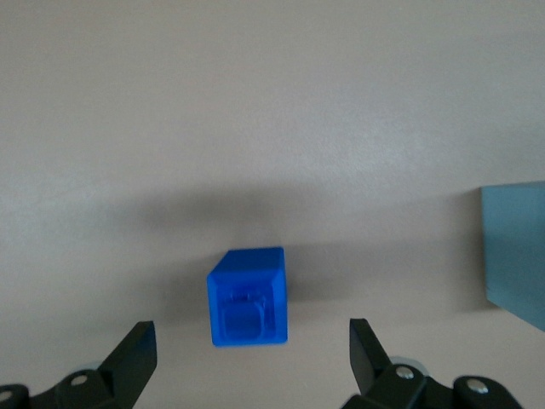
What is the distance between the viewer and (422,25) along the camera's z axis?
24.9 centimetres

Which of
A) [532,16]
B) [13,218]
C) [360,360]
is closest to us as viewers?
[360,360]

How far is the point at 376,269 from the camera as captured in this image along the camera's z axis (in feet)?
0.858

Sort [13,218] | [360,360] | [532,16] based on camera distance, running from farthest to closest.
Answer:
[13,218], [532,16], [360,360]

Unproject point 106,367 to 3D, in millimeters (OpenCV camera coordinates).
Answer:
(-54, 52, 104)

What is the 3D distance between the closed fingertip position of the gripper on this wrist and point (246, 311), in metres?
0.040

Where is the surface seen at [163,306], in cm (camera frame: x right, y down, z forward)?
(-9.3, 8.3, 26.9)

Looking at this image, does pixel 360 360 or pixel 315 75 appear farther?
pixel 315 75

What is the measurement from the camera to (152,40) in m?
0.255

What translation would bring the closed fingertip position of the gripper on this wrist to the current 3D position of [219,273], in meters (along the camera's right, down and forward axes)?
(-0.025, -0.011, 0.045)

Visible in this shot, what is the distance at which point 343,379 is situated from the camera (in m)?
0.268

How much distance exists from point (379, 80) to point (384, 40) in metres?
0.031

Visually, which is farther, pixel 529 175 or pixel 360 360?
pixel 529 175

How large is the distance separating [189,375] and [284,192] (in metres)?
0.172

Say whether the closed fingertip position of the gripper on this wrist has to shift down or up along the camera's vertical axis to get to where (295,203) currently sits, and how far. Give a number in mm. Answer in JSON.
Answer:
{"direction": "up", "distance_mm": 55}

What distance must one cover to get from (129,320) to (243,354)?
99 millimetres

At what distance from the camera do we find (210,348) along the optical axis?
0.886 ft

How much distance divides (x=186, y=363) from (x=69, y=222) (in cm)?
15.1

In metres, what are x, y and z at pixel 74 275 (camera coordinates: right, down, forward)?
(-0.167, 0.058, 0.269)

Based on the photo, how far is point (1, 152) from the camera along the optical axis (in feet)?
0.865

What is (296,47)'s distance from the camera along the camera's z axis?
252 mm

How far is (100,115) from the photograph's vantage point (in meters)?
0.260

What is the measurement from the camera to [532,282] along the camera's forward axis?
20.0cm

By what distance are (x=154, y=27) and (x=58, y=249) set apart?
195mm

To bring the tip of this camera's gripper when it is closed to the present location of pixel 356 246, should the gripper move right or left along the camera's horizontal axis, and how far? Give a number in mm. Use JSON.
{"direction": "right", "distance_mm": 73}
